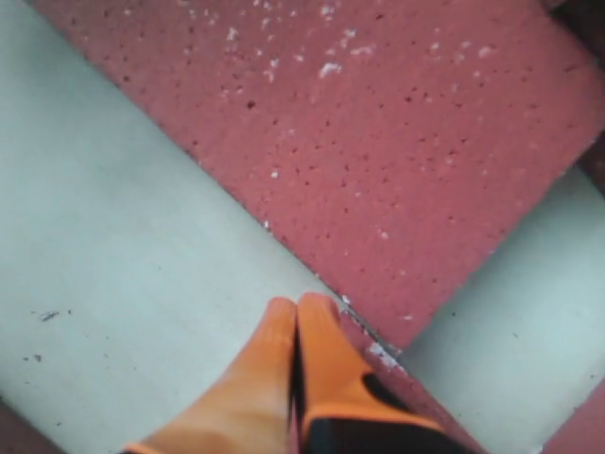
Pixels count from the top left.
proximity winner the desk seen at (124, 217) vs the spot at pixel (195, 68)	spot at pixel (195, 68)
proximity winner the spot at pixel (157, 97) vs the spot at pixel (114, 311)	spot at pixel (157, 97)
proximity winner the spot at pixel (435, 52) vs the spot at pixel (40, 200)	spot at pixel (435, 52)
estimated depth of the spot at pixel (561, 209) (centimeters)	21
